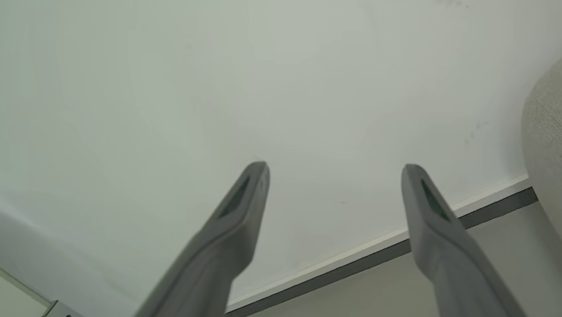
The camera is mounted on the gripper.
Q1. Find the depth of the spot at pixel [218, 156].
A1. 27.7 inches

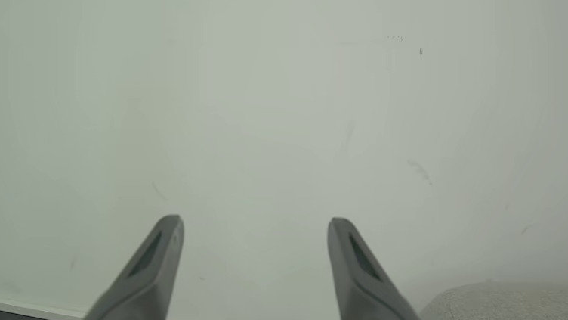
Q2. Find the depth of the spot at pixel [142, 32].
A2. 22.4 inches

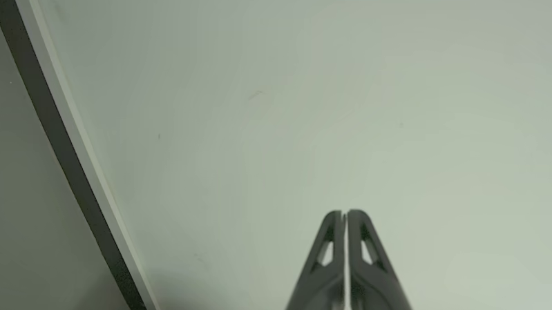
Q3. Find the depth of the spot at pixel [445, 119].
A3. 21.4 inches

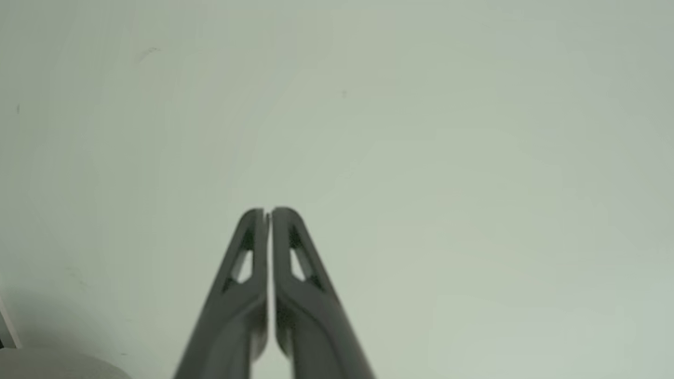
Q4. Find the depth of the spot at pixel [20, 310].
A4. 28.2 inches

